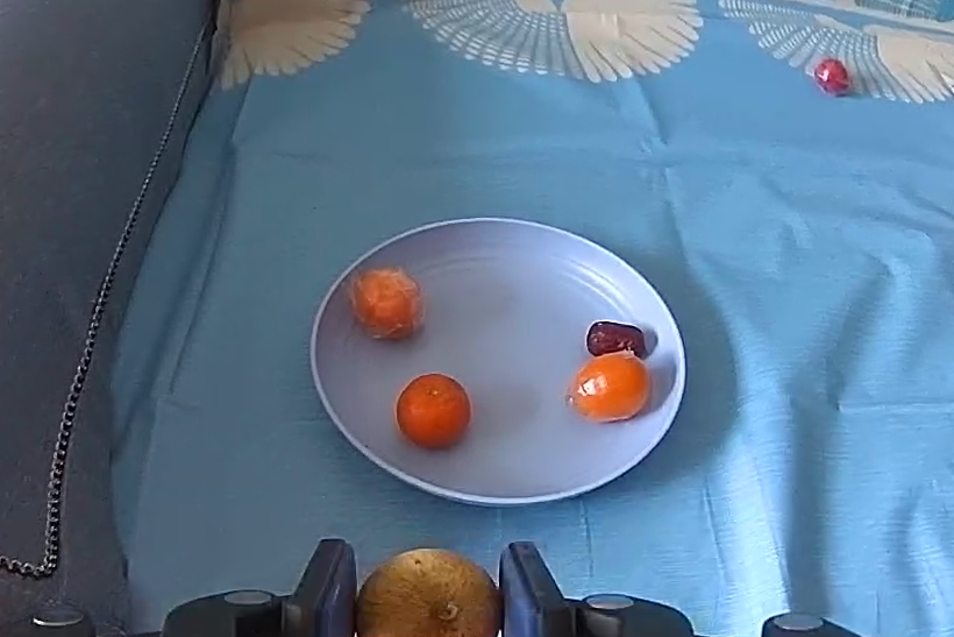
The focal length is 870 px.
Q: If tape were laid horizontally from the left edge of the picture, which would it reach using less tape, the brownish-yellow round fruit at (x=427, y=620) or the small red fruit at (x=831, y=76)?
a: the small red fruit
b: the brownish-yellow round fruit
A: b
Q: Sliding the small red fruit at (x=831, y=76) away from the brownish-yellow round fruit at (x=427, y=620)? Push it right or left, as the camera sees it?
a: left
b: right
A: b
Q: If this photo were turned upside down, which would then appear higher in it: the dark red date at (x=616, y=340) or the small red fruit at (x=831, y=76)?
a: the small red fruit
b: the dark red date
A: b
